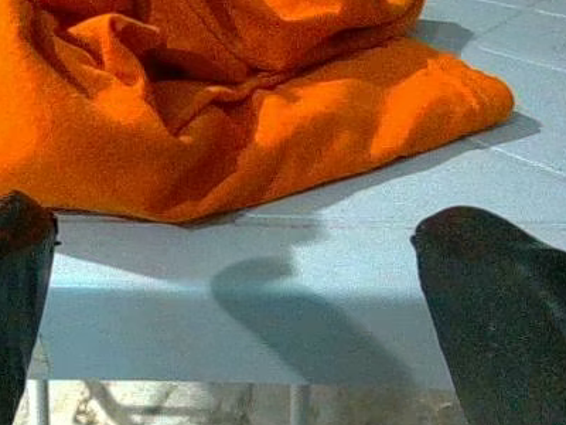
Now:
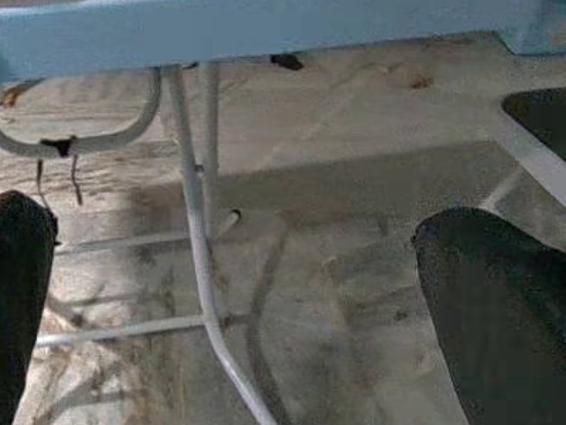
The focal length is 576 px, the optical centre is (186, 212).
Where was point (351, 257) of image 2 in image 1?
hidden
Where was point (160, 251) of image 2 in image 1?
hidden
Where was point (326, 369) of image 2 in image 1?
out of view
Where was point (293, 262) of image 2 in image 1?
[394, 395]
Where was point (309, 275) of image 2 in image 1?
[413, 416]
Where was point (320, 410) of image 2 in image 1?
out of view
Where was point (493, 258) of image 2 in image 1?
on the gripper
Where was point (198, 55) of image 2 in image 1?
hidden
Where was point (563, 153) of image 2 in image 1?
out of view
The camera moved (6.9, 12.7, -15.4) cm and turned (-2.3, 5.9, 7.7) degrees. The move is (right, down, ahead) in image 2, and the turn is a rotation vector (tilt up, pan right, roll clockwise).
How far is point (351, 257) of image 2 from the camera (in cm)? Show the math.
Same point in image 1: hidden, so can't triangulate
Estimated depth ≈ 118.1 cm
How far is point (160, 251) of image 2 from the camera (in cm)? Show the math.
Same point in image 1: hidden, so can't triangulate
Estimated depth ≈ 125.2 cm
